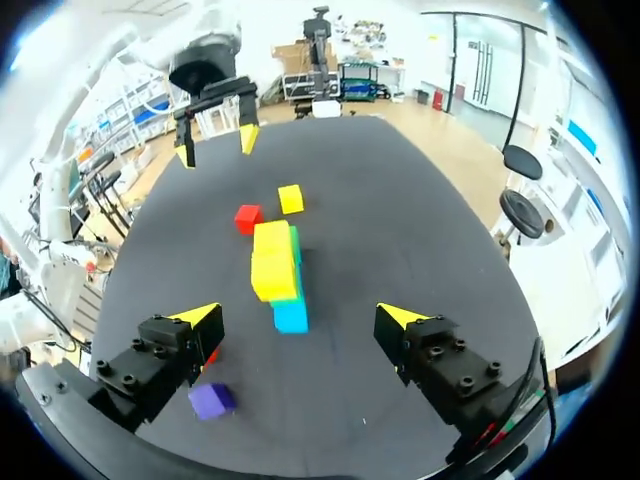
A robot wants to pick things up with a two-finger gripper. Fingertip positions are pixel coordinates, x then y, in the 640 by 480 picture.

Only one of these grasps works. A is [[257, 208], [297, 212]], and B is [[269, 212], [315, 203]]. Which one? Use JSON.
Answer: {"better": "B", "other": "slips"}

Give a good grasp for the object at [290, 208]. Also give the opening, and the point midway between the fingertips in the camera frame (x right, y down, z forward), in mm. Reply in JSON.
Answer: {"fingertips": [[275, 205], [308, 200]], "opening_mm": 52, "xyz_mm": [-23, -45, 322]}

